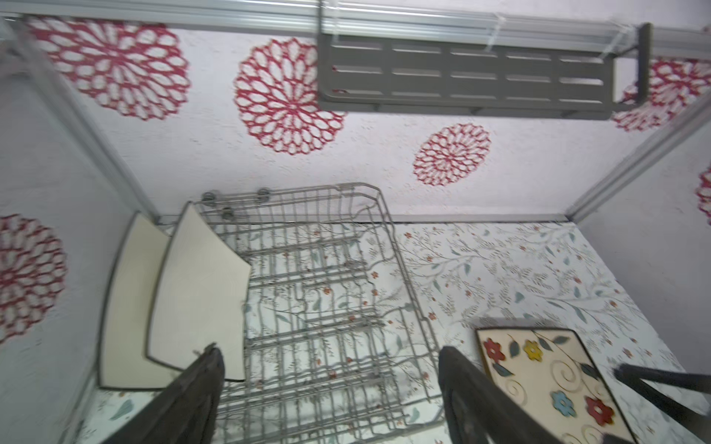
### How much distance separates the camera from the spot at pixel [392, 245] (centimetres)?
It's 61.3 centimetres away.

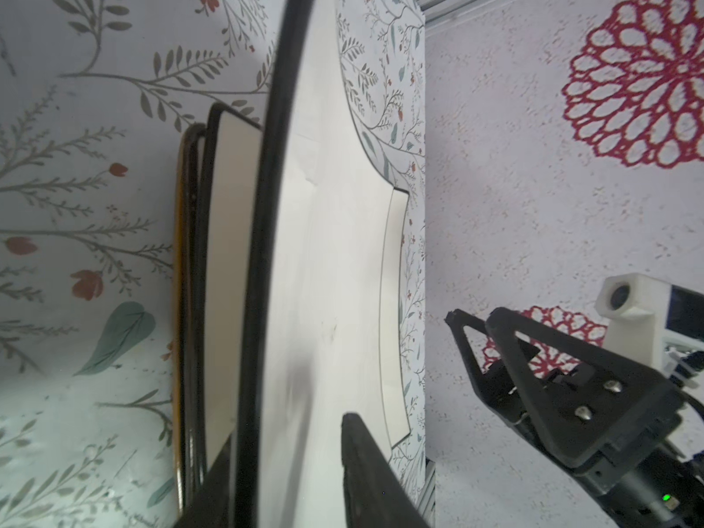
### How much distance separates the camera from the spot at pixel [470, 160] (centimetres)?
It's 52.3 centimetres away.

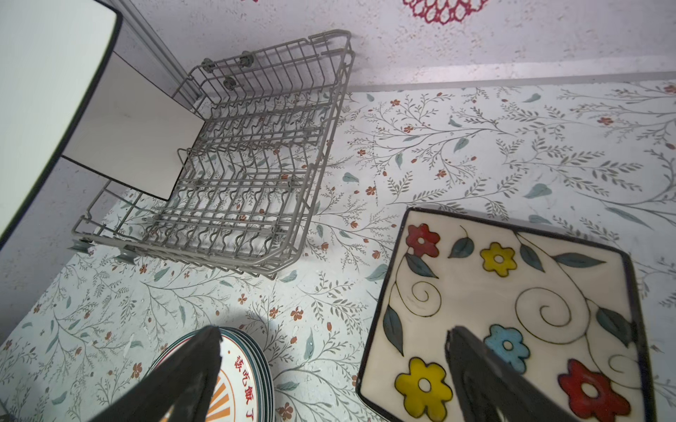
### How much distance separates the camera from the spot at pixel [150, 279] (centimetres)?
It's 42.3 centimetres away.

